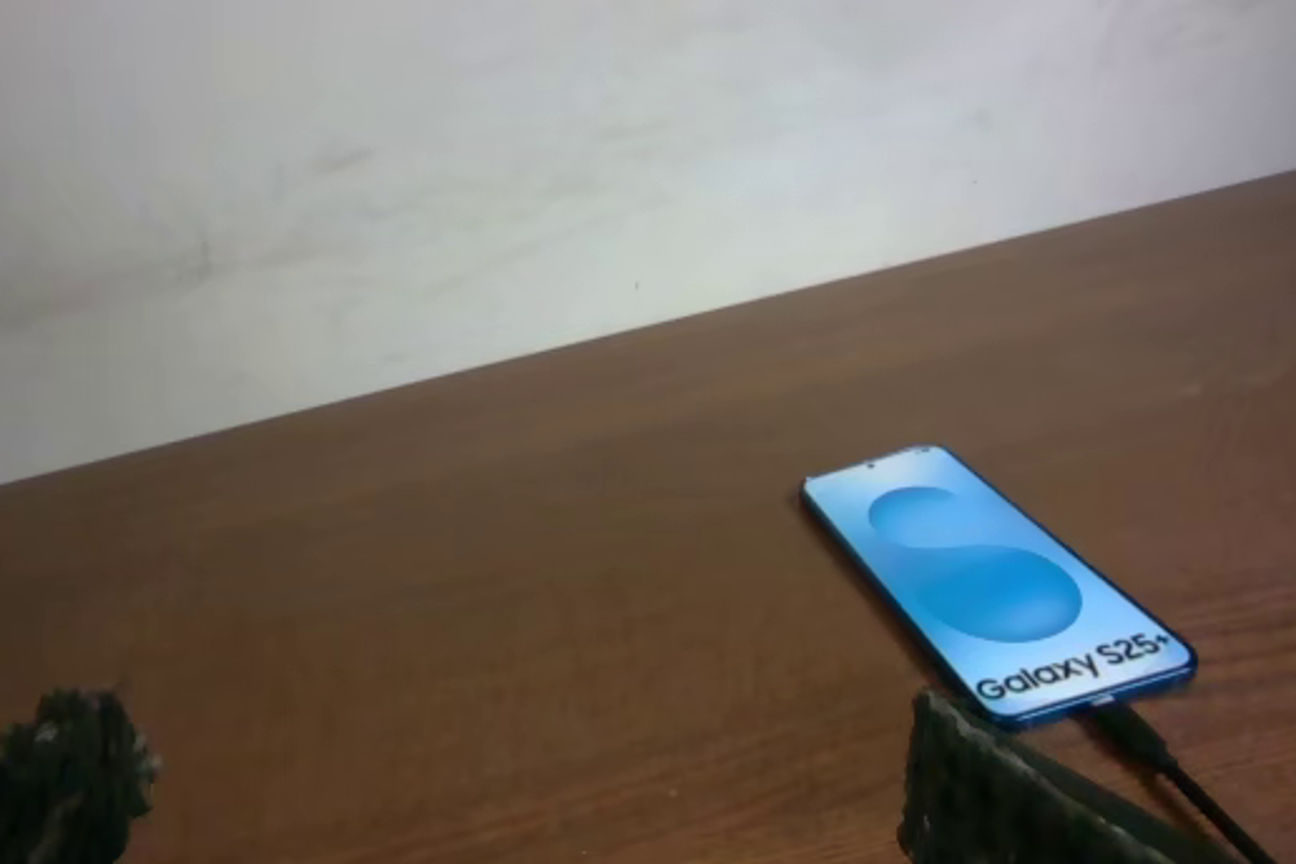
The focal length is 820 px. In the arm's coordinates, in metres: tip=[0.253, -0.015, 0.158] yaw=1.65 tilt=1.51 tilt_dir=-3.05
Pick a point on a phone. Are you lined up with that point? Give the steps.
Phone: pixel (1041, 639)
Spot straight below the gripper: below the picture
Offset right in the picture: about 0.147 m
Offset up in the picture: about 0.152 m
Picture right, in the arm's axes = (cos(yaw), sin(yaw)) = (cos(1.65), sin(1.65)) = (-0.079, 0.997)
Picture up, in the arm's axes = (-sin(yaw), cos(yaw)) = (-0.997, -0.079)
Move = offset right * picture right + offset up * picture up = 0.147 * (-0.079, 0.997) + 0.152 * (-0.997, -0.079) = (-0.163, 0.135) m
Target = tip + move = (0.253, -0.015) + (-0.163, 0.135) = (0.090, 0.120) m
Length of the move = sqrt((-0.163)^2 + 0.135^2) = 0.212 m
Lined up (within 0.02 m)? 0.212 >= 0.02, so no
